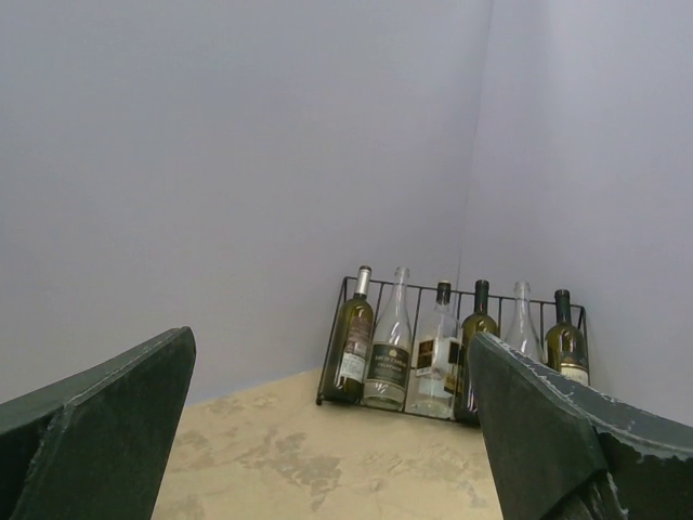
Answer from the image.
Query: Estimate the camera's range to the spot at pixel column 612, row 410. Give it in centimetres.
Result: 8.3 cm.
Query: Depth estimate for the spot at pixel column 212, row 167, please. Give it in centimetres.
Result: 82.6 cm.
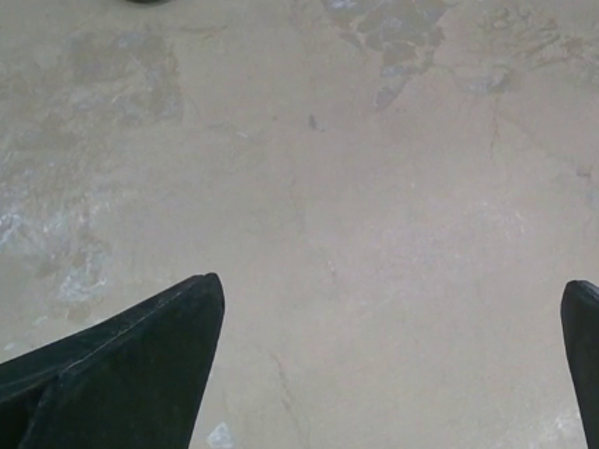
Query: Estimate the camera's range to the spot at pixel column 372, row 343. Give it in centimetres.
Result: 44.4 cm.
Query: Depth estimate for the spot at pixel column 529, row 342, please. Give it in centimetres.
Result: 44.7 cm.
